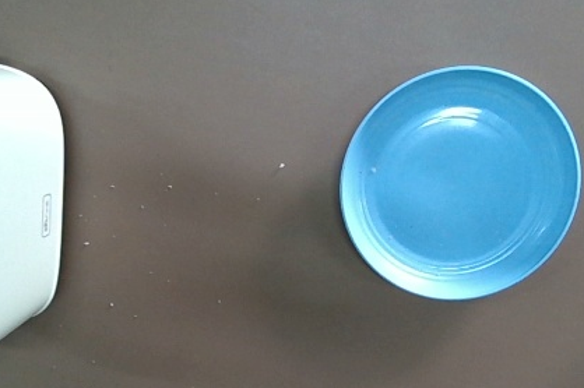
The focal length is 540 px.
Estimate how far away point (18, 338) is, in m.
0.543
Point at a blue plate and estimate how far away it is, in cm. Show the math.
Position in the image: (461, 180)
Opposite edges: (341, 183), (580, 183)
Size in the image = 580 - 341 = 239 px
Real size ≈ 19.7 cm
Distance from the camera = focal length × real size / size in the image = 540 × 19.7 / 239 = 44.5 cm
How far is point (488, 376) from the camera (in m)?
0.525
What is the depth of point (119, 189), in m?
0.495
